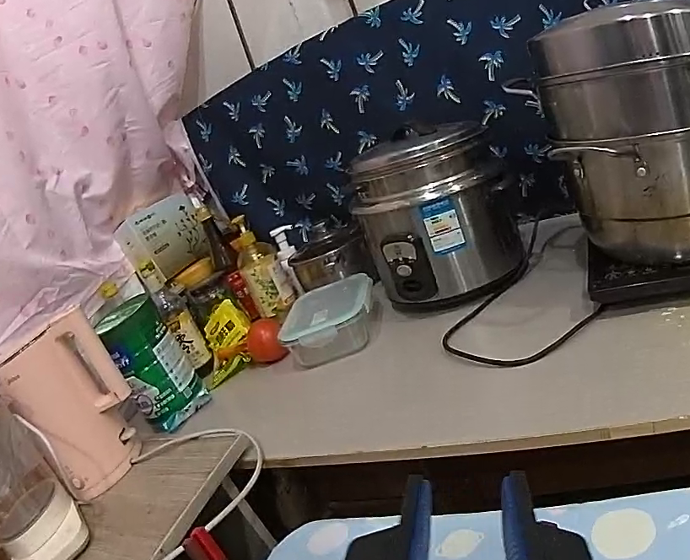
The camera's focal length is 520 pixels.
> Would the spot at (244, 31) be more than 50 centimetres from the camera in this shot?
yes
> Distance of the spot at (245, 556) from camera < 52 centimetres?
no
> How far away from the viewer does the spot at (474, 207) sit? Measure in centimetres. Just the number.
75
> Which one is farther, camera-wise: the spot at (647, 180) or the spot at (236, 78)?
spot at (236, 78)
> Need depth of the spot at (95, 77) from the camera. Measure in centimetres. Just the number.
96
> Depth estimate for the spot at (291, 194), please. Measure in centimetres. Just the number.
121
